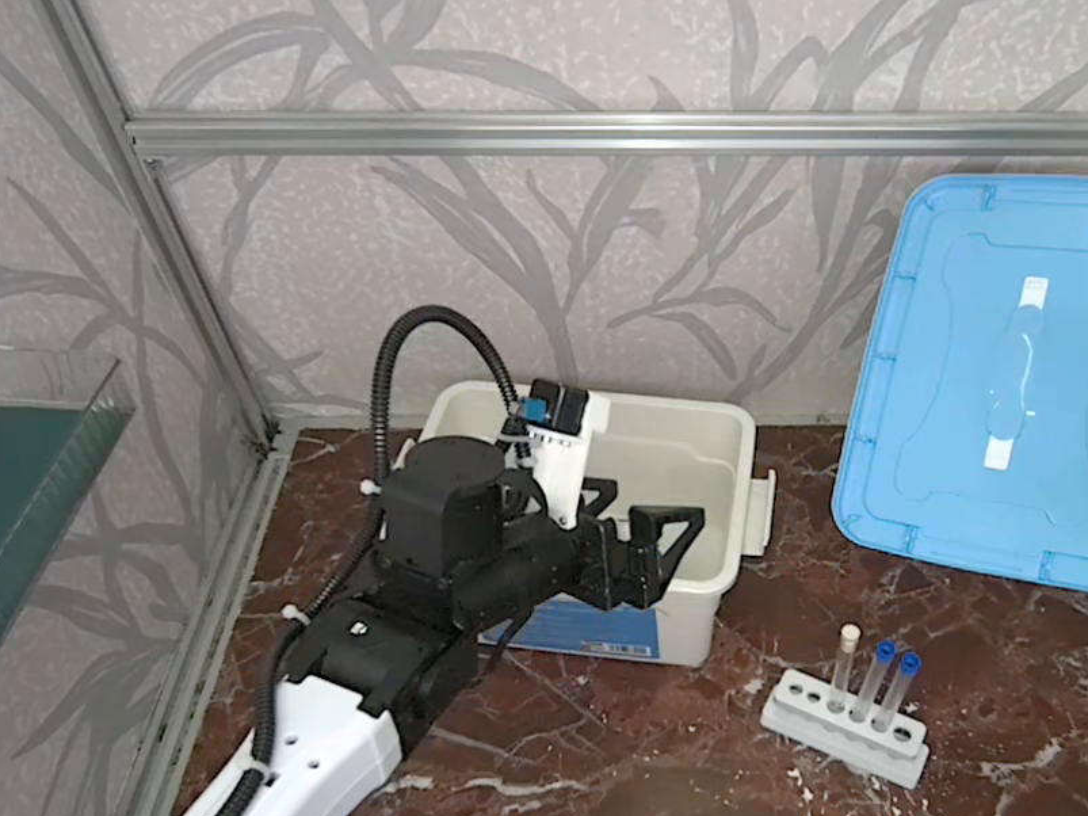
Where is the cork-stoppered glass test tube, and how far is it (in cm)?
(852, 636), 86.4 cm
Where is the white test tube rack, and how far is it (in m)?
(889, 743), 0.922 m
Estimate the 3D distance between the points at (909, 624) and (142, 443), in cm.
83.1
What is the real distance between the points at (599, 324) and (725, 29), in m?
0.376
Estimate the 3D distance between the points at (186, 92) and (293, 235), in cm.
17.0
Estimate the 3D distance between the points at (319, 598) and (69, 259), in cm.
57.1
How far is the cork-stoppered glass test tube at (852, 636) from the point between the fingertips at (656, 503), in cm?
23.4
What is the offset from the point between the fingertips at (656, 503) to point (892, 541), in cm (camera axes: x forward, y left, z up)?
7.9, -19.2, -3.1
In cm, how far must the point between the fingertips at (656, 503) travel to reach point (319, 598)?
25.7
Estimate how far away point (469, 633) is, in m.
0.570
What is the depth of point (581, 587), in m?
0.671
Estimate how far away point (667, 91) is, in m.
0.969
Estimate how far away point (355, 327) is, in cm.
118.0
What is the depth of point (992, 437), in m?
0.814
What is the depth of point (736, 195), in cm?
106.0
